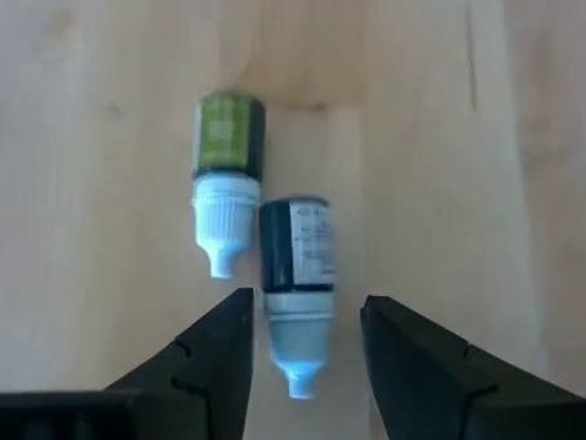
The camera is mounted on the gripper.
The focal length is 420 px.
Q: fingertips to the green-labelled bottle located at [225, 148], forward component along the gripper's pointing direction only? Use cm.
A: 2.1 cm
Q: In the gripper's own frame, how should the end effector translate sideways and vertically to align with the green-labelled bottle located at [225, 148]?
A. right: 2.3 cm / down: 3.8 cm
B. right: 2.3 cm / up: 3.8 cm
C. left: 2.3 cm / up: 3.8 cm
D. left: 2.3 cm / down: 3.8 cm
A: C. left: 2.3 cm / up: 3.8 cm
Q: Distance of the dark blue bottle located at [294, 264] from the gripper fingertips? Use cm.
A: 1.3 cm
